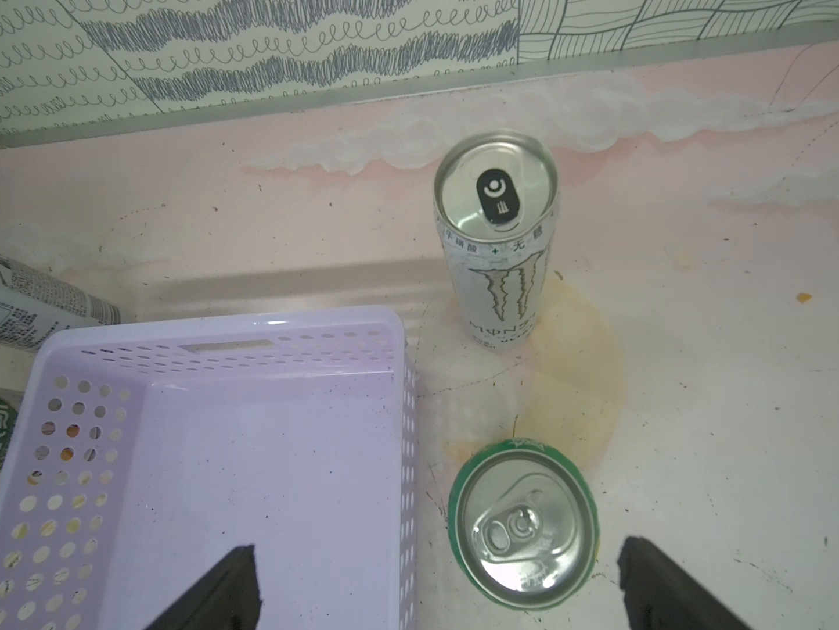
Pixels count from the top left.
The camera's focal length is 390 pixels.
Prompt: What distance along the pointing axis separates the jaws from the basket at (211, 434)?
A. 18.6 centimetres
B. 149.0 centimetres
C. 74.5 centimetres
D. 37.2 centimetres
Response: A.

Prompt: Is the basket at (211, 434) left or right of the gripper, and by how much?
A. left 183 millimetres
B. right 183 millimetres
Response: A.

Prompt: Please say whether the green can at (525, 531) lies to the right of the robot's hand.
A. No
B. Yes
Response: B.

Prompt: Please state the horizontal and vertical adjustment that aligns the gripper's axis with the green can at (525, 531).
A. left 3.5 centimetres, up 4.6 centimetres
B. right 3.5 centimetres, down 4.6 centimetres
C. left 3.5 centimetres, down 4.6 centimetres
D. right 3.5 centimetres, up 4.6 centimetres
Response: B.

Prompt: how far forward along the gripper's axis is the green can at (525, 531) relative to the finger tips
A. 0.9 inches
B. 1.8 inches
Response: B.

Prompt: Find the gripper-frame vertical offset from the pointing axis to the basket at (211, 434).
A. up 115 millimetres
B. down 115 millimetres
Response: B.

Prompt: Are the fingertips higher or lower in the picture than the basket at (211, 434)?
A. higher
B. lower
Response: B.

